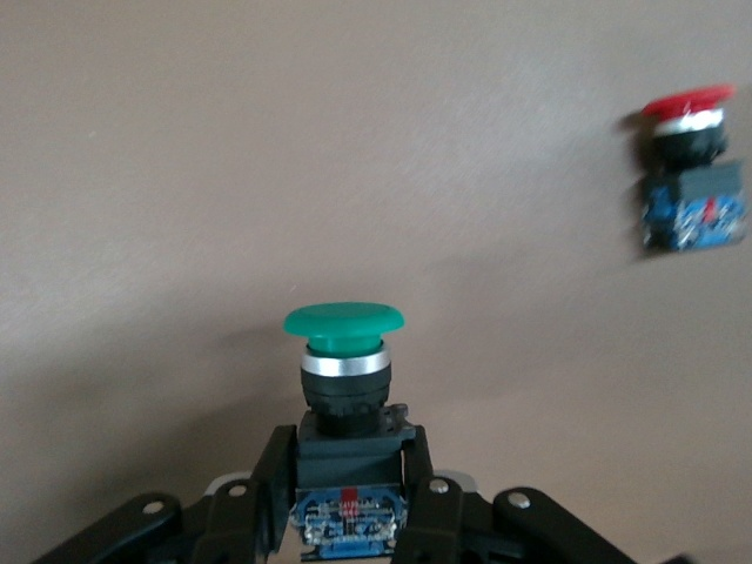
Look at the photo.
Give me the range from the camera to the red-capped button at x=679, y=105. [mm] 220 mm
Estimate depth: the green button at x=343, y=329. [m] 0.137 m
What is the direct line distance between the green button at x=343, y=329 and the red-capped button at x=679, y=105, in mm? 205 mm
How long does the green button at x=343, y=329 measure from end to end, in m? 0.035 m
